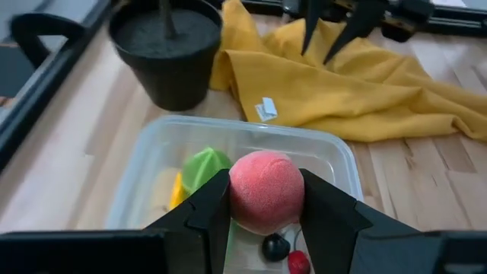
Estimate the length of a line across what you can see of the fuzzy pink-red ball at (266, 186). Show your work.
Physical span ≈ 3.1 cm
Edges: (265, 150), (268, 233)
Span in the image = √((268 - 265)² + (233 - 150)²) = 83 px
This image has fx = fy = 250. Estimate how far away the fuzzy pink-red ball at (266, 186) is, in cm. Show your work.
Depth = focal length × physical span / span in the image = 250 × 3.1 / 83 = 9.3 cm
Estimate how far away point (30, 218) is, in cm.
23.1
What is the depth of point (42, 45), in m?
0.358
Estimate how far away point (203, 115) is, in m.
0.318
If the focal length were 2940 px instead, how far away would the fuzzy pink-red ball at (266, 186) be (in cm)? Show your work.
Depth = focal length × physical span / span in the image = 2940 × 3.1 / 83 = 109.8 cm
